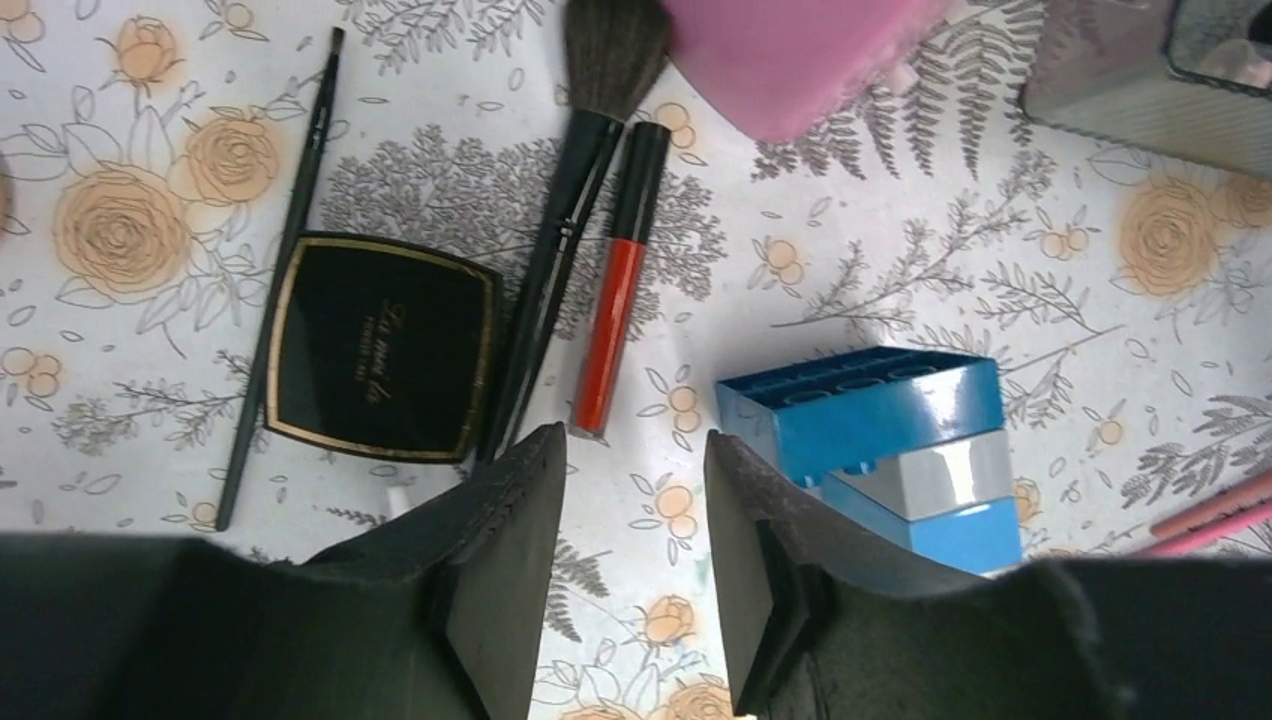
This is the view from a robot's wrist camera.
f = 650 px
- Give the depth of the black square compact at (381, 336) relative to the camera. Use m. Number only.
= 0.193
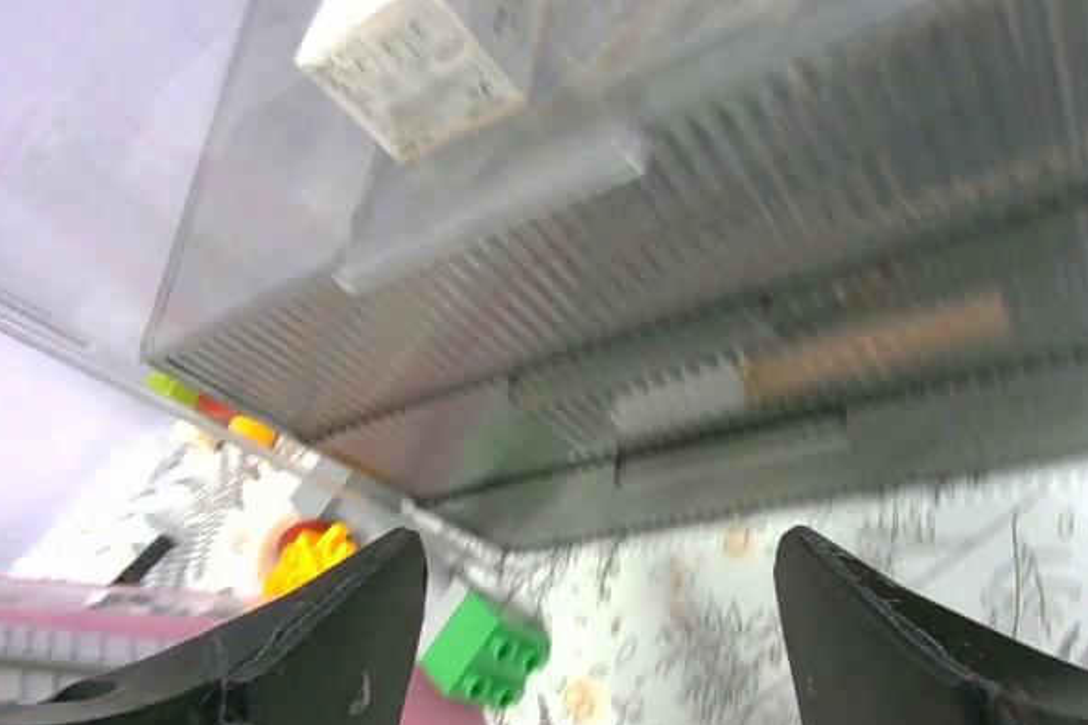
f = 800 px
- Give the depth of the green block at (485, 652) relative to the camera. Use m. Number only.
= 0.273
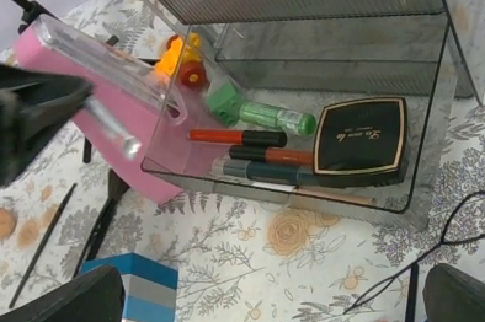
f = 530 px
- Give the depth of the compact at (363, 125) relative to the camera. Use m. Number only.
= 0.377
